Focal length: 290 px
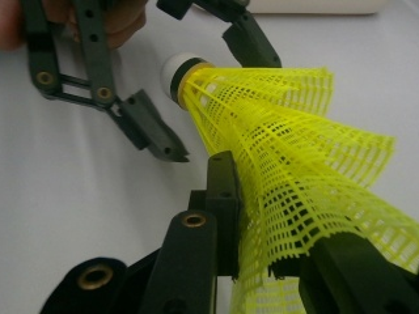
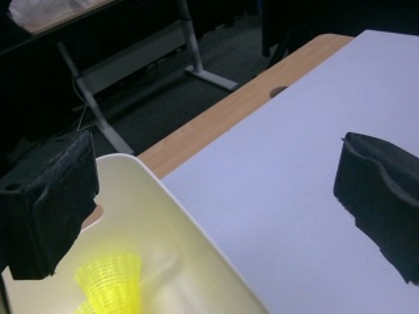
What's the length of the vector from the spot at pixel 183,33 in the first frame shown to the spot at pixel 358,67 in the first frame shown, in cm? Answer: 16.9 cm
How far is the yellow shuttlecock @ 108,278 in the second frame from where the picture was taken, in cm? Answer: 25.6 cm
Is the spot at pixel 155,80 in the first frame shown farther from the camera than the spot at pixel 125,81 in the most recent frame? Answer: No
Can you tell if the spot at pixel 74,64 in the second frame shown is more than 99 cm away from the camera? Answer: Yes
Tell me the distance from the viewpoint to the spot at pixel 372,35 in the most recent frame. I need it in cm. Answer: 58.9 cm
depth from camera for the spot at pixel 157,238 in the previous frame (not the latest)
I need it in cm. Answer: 15.9 cm
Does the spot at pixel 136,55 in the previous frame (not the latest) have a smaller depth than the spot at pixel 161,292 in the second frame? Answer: Yes
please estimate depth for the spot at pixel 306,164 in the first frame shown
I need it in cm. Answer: 8.0 cm
